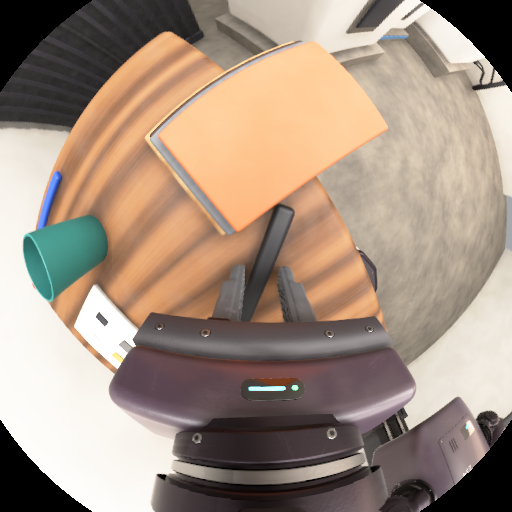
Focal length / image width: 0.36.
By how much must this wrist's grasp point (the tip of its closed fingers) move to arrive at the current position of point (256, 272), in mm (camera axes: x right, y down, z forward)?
(-4, -3, -2)

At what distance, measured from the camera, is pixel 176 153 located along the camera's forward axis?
96mm

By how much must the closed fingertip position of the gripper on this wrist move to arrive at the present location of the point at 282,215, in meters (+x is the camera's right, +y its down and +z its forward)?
(0.016, -0.050, -0.020)

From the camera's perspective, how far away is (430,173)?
817mm

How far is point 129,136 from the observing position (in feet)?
0.402

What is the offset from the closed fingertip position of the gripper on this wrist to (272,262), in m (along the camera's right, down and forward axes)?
(0.010, -0.012, -0.005)

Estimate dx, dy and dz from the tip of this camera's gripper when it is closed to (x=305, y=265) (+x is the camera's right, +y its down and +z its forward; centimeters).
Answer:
(4.3, -0.8, 0.9)

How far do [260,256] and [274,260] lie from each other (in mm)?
13

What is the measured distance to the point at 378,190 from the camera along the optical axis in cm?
90.1

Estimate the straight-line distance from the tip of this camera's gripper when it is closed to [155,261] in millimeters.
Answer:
110

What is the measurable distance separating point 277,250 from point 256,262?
0.021 meters

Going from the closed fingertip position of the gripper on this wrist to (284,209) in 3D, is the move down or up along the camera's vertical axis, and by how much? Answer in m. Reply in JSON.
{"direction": "up", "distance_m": 0.055}

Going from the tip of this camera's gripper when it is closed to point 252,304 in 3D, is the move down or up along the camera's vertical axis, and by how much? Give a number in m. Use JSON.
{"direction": "down", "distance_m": 0.030}

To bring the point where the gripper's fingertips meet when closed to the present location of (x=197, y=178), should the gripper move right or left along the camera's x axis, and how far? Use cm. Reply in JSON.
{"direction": "left", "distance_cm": 4.1}

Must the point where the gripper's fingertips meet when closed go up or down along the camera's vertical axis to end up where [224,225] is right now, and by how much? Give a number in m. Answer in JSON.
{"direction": "up", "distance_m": 0.039}

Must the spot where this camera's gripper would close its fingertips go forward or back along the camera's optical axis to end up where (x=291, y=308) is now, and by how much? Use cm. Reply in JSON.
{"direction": "back", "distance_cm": 5.9}

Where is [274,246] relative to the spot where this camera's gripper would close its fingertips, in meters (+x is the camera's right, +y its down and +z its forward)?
(0.011, -0.025, -0.011)

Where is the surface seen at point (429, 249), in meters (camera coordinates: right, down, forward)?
(1.443, -0.054, 1.035)

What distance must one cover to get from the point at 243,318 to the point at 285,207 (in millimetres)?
116

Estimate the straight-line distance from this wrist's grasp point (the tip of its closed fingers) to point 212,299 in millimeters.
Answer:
63
